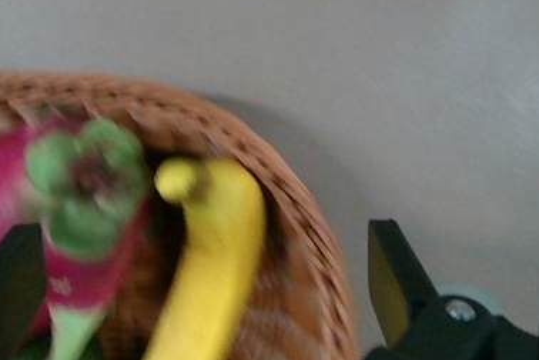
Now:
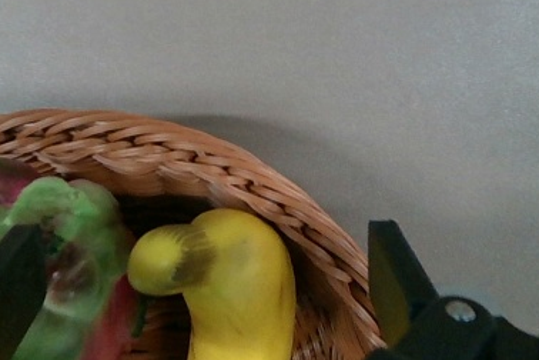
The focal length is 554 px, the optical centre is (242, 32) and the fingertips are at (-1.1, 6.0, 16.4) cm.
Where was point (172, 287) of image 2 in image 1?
[184, 197]
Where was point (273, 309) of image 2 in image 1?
[246, 231]
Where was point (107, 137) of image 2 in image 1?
[140, 97]
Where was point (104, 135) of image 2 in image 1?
[138, 94]
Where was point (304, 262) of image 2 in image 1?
[273, 204]
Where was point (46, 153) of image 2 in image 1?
[93, 104]
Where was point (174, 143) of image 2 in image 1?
[188, 106]
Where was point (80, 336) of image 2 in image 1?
[118, 228]
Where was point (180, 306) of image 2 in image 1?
[174, 230]
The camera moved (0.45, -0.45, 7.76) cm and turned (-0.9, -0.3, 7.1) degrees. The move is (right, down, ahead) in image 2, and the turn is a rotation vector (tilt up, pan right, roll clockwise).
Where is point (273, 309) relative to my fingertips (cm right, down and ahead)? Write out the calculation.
Match in image 1: (246, 231)
Lens distortion: small
Corrected for the turn = (246, 231) rotated by (0.9, 0.3, -7.1) degrees = (273, 219)
Parallax in y = 219 − 309 = -90 px
Pixels from centre = 219 − 32 = 187 px
Depth = (focal length × move down − pixels from centre × move ahead) / parallax = (554 × (-0.45) − 187 × 7.76) / (-90) = (-249.3 − 1451.12) / (-90) = -1700.42 / (-90) = 18.9 cm
Right of the camera = (x − centre x) × depth / focal length = (273 − 242) × 18.9 / 554 = 1.1 cm
Down from the camera = (y − centre y) × depth / focal length = (309 − 32) × 18.9 / 554 = 9.4 cm
Offset = (right, down, depth) − fingertips = (1.1, 9.4, 18.9) − (-1.1, 6.0, 16.4) = (2.2, 3.4, 2.5) cm
Would closing now pinch that exact spot? no
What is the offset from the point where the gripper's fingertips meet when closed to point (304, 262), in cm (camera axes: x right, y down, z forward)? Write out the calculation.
Match in image 1: (273, 204)
Lens distortion: small
Corrected for the turn = (273, 204) rotated by (0.9, 0.3, -7.1) degrees = (296, 189)
Parallax in y = 189 − 262 = -73 px
Pixels from centre = 189 − 32 = 157 px
Depth = (focal length × move down − pixels from centre × move ahead) / parallax = (554 × (-0.45) − 157 × 7.76) / (-73) = (-249.3 − 1218.32) / (-73) = -1467.62 / (-73) = 20.1 cm
Right of the camera = (x − centre x) × depth / focal length = (304 − 242) × 20.1 / 554 = 2.2 cm
Down from the camera = (y − centre y) × depth / focal length = (262 − 32) × 20.1 / 554 = 8.3 cm
Offset = (right, down, depth) − fingertips = (2.2, 8.3, 20.1) − (-1.1, 6.0, 16.4) = (3.3, 2.3, 3.7) cm
Would closing now pinch that exact spot? no
